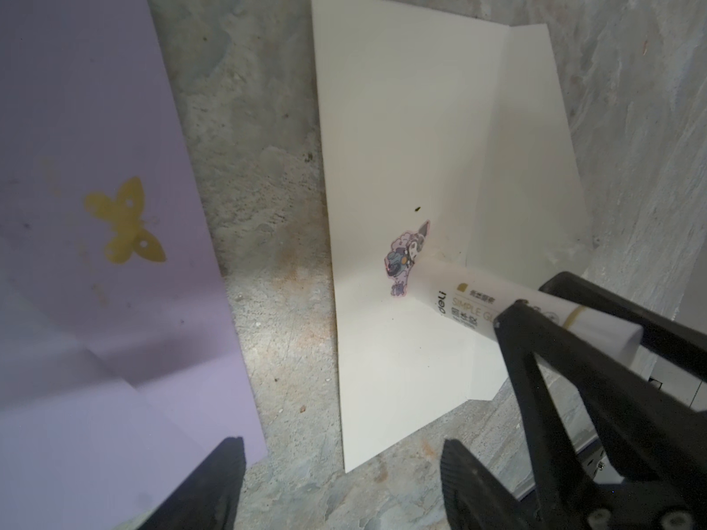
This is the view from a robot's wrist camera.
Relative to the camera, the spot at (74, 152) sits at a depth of 3.3in.
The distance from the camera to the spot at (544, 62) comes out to 7.0in.
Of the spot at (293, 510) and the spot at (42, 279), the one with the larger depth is the spot at (293, 510).
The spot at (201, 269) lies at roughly 4.2in from the camera.
